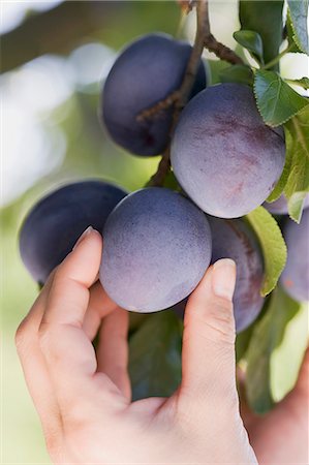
Question: Depth comparison between the plum @ (226, 151) and the leaf @ (266, 349): which is farther?
Answer: the leaf

Question: What's the distance to point (199, 385) from the camera position, in centimeters?
Answer: 46.2 centimeters

Question: Compute the norm of the vector from the plum @ (226, 151) to the leaf @ (266, 349). Use centimeters.
Answer: 15.0 centimeters

Question: Distance of point (264, 26) from the lens, in centimeters?
Answer: 50.5 centimeters

Question: What is the distance between the camera and point (242, 188), in centimeters?
Answer: 45.3 centimeters

Question: Estimate how far from the lens point (263, 49) is. Use centimeters.
Answer: 50.6 centimeters

